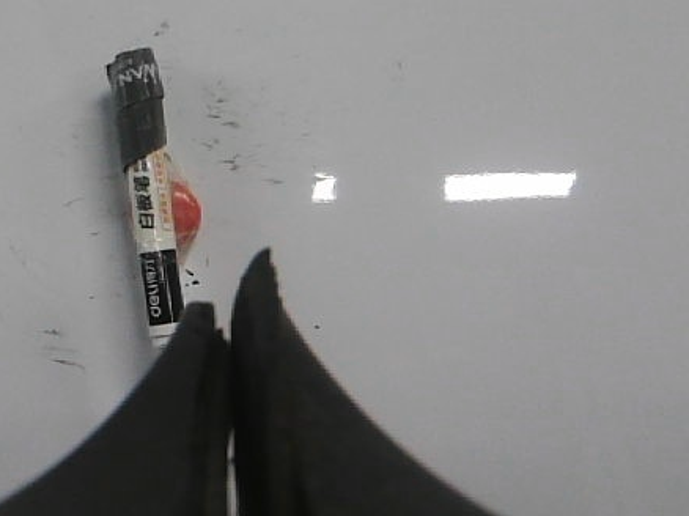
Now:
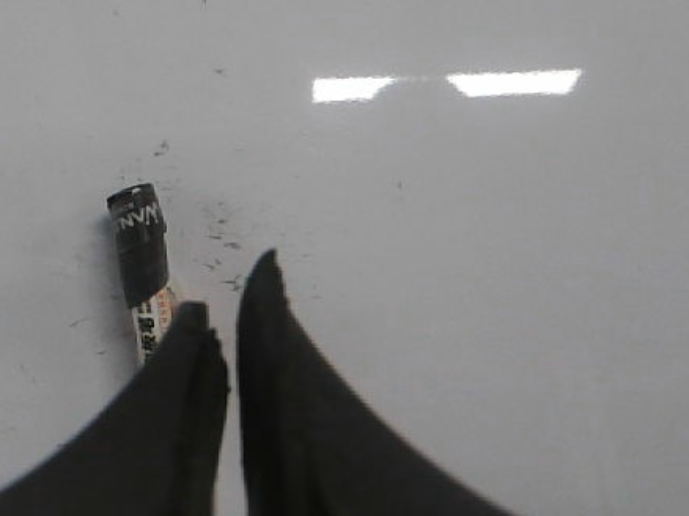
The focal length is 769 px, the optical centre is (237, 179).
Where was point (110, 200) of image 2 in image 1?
[109, 66]
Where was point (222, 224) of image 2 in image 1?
[221, 103]
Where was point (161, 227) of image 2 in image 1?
[159, 89]
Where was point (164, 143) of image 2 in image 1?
[164, 23]
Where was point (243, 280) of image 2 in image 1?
[241, 161]
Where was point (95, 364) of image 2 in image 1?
[87, 246]
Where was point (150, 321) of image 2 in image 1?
[145, 180]
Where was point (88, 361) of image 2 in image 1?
[81, 242]
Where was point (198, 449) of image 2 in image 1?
on the gripper
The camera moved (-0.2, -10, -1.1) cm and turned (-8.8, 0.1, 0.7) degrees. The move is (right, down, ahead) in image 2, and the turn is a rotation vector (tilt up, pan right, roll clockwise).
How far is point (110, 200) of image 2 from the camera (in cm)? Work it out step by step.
Same point in image 1: (109, 66)
Lens distortion: small
Corrected for the turn = (109, 66) rotated by (8.8, -0.1, -0.7) degrees = (101, -57)
Parallax in y = -57 - 200 = -257 px
Pixels from centre = -57 - 179 = -236 px
Depth = (focal length · move down - pixels from centre · move ahead) / parallax = (769 · (-10) - (-236) · (-1.1)) / (-257) = (-7690 - 259.6) / (-257) = -7949.6 / (-257) = 30.9 cm
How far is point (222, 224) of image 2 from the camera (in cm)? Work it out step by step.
Same point in image 1: (221, 103)
Lens distortion: small
Corrected for the turn = (221, 103) rotated by (8.8, -0.1, -0.7) degrees = (218, -19)
Parallax in y = -19 - 224 = -243 px
Pixels from centre = -19 - 179 = -198 px
Depth = (focal length · move down - pixels from centre · move ahead) / parallax = (769 · (-10) - (-198) · (-1.1)) / (-243) = (-7690 - 217.8) / (-243) = -7907.8 / (-243) = 32.5 cm
